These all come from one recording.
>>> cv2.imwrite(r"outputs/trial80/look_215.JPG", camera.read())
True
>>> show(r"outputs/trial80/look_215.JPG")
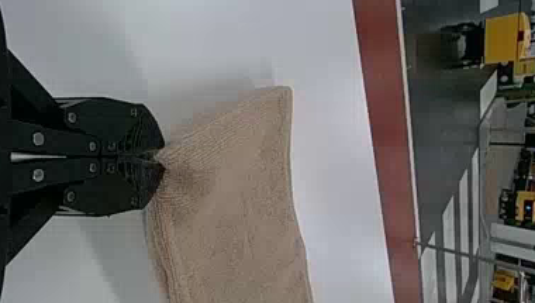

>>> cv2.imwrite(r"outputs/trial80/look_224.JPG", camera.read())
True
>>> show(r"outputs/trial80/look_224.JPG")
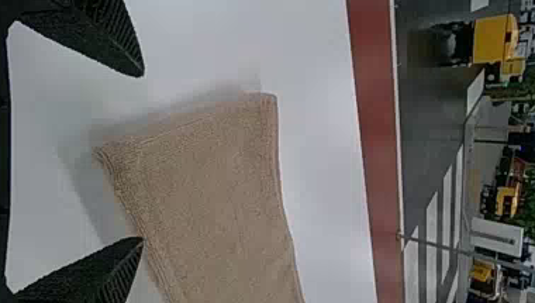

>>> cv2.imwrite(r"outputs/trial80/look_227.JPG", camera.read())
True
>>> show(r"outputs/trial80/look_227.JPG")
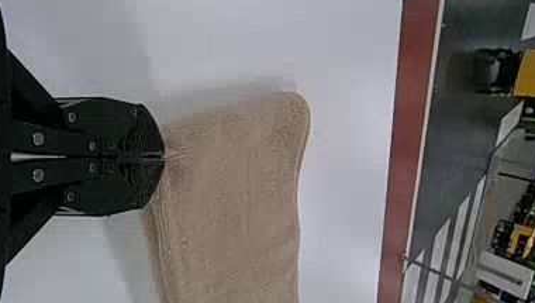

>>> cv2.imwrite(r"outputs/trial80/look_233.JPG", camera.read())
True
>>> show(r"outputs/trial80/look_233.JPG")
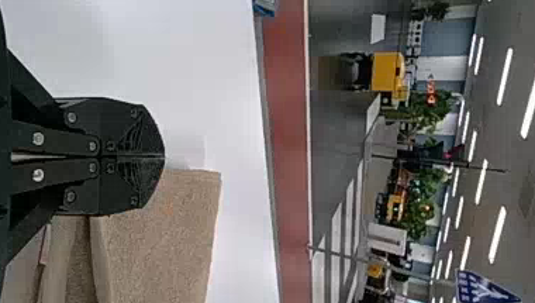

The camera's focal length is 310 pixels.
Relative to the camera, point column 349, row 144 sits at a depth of 17.0 ft.
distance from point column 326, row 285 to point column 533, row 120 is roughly 14.2 ft
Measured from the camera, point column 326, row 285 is 15.1 ft away.
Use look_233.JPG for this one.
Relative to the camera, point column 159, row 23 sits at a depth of 1.0 ft.
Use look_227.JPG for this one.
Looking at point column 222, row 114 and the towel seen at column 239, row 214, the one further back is the towel seen at column 239, row 214.
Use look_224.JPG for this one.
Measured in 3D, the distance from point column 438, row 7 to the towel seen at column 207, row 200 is 15.2 ft.
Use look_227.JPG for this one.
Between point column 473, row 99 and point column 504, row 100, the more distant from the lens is point column 504, row 100.
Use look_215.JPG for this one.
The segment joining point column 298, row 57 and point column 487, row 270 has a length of 27.5 ft.
